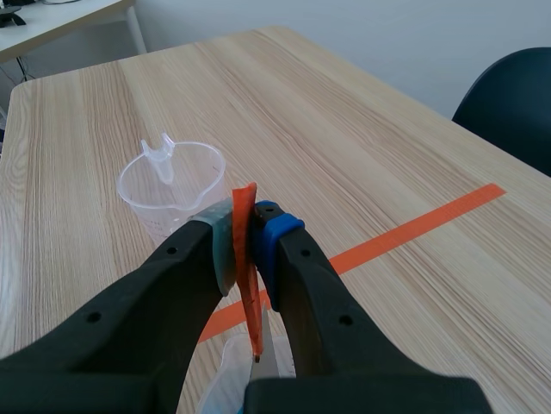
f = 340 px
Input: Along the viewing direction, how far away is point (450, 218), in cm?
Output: 35 centimetres
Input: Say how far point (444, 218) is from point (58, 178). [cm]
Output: 47 centimetres
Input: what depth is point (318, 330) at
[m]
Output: 0.06 metres
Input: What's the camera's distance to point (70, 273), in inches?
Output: 13 inches
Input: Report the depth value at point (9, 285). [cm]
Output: 32 centimetres
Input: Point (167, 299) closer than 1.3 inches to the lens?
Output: no
